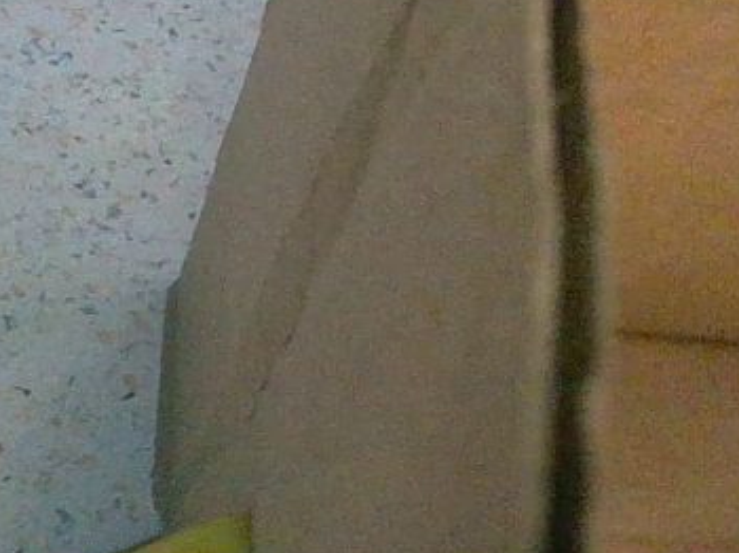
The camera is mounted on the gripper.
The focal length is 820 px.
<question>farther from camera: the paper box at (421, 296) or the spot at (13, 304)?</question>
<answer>spot at (13, 304)</answer>
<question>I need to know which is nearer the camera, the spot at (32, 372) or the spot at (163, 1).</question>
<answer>spot at (32, 372)</answer>
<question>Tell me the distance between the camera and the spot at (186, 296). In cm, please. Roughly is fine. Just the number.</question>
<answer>16</answer>
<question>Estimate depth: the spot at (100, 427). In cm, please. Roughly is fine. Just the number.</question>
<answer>16</answer>
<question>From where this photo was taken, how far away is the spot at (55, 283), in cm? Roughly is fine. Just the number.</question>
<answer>17</answer>
